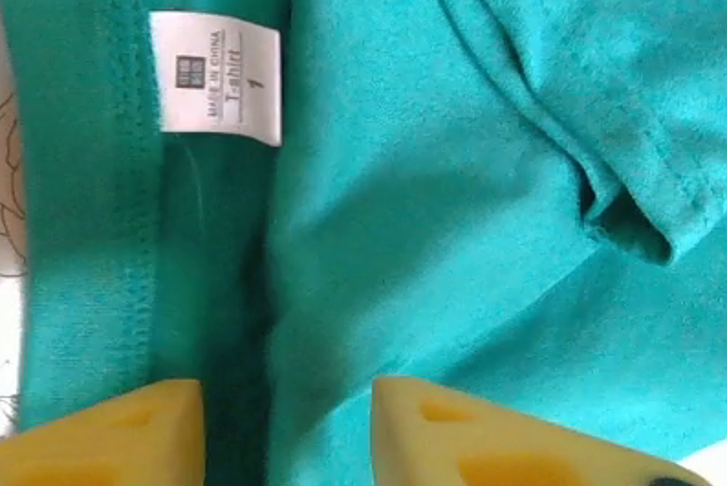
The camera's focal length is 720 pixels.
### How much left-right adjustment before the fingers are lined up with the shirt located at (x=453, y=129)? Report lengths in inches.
Probably 1.2 in to the right.

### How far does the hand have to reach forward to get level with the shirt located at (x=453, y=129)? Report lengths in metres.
The shirt located at (x=453, y=129): 0.052 m.

